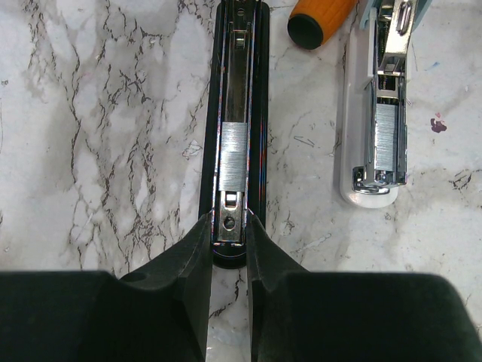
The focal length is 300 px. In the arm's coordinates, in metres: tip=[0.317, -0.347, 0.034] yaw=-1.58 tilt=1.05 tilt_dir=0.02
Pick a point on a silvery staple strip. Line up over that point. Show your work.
Silvery staple strip: at (233, 154)
Going straight down, the gripper lands at: (232, 223)
Gap right in the picture ~ 0.003 m
Gap up in the picture ~ 0.030 m
Picture right, in the arm's axes = (cos(yaw), sin(yaw)) = (cos(-1.58), sin(-1.58)) = (-0.009, -1.000)
Picture up, in the arm's axes = (-sin(yaw), cos(yaw)) = (1.000, -0.009)
Move = gap right * picture right + gap up * picture up = 0.003 * (-0.009, -1.000) + 0.030 * (1.000, -0.009) = (0.030, -0.003) m
New position = tip + move = (0.317, -0.347) + (0.030, -0.003) = (0.347, -0.350) m
Length of the move = sqrt(0.030**2 + (-0.003)**2) = 0.030 m
Lined up before moving (within 0.02 m)? 0.030 >= 0.02, so no
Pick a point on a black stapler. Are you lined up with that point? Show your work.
Black stapler: at (260, 136)
Going straight down, the gripper lands at: (232, 223)
Gap right in the picture ~ 0.016 m
Gap up in the picture ~ 0.041 m
Picture right, in the arm's axes = (cos(yaw), sin(yaw)) = (cos(-1.58), sin(-1.58)) = (-0.009, -1.000)
Picture up, in the arm's axes = (-sin(yaw), cos(yaw)) = (1.000, -0.009)
Move = gap right * picture right + gap up * picture up = 0.016 * (-0.009, -1.000) + 0.041 * (1.000, -0.009) = (0.041, -0.016) m
New position = tip + move = (0.317, -0.347) + (0.041, -0.016) = (0.358, -0.363) m
Length of the move = sqrt(0.041**2 + (-0.016)**2) = 0.044 m
Lined up (within 0.02 m)? 0.044 >= 0.02, so no
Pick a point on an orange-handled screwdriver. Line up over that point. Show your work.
Orange-handled screwdriver: at (320, 19)
Going straight down, the gripper lands at: (232, 223)
Gap right in the picture ~ 0.047 m
Gap up in the picture ~ 0.101 m
Picture right, in the arm's axes = (cos(yaw), sin(yaw)) = (cos(-1.58), sin(-1.58)) = (-0.009, -1.000)
Picture up, in the arm's axes = (-sin(yaw), cos(yaw)) = (1.000, -0.009)
Move = gap right * picture right + gap up * picture up = 0.047 * (-0.009, -1.000) + 0.101 * (1.000, -0.009) = (0.101, -0.048) m
New position = tip + move = (0.317, -0.347) + (0.101, -0.048) = (0.418, -0.395) m
Length of the move = sqrt(0.101**2 + (-0.048)**2) = 0.112 m
Lined up before moving (within 0.02 m)? 0.112 >= 0.02, so no
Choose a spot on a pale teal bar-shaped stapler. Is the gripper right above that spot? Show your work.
Pale teal bar-shaped stapler: at (376, 136)
Going straight down, the gripper lands at: (232, 223)
Gap right in the picture ~ 0.073 m
Gap up in the picture ~ 0.040 m
Picture right, in the arm's axes = (cos(yaw), sin(yaw)) = (cos(-1.58), sin(-1.58)) = (-0.009, -1.000)
Picture up, in the arm's axes = (-sin(yaw), cos(yaw)) = (1.000, -0.009)
Move = gap right * picture right + gap up * picture up = 0.073 * (-0.009, -1.000) + 0.040 * (1.000, -0.009) = (0.039, -0.073) m
New position = tip + move = (0.317, -0.347) + (0.039, -0.073) = (0.356, -0.420) m
Length of the move = sqrt(0.039**2 + (-0.073)**2) = 0.083 m
Lined up (within 0.02 m)? 0.083 >= 0.02, so no
